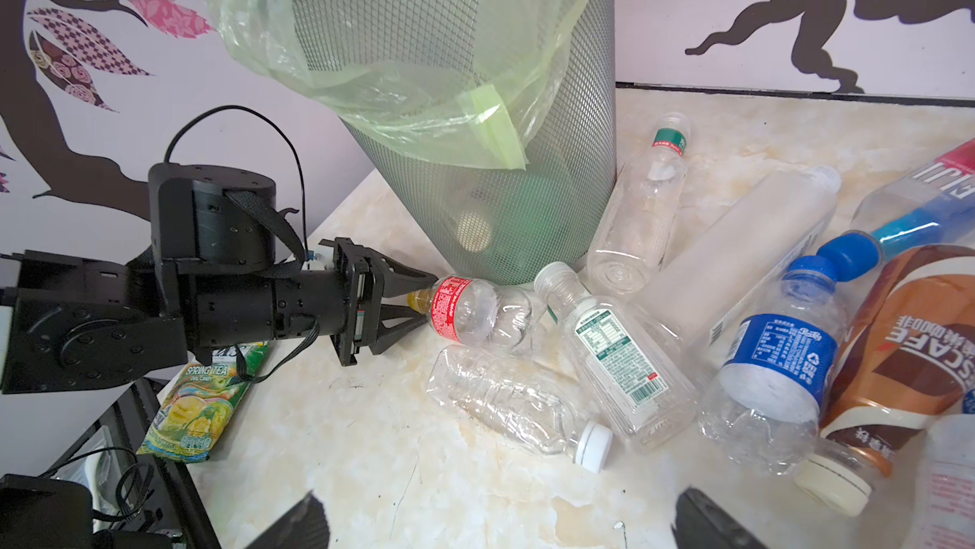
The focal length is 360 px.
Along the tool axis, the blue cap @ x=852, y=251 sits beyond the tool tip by 18.7 cm.
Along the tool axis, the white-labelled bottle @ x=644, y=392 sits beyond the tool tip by 12.7 cm.
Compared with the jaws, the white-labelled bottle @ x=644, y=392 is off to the right.
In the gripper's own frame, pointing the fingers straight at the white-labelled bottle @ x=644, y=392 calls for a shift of 9.9 cm right and 6.8 cm down.
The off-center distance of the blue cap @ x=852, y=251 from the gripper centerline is 26.1 cm right.
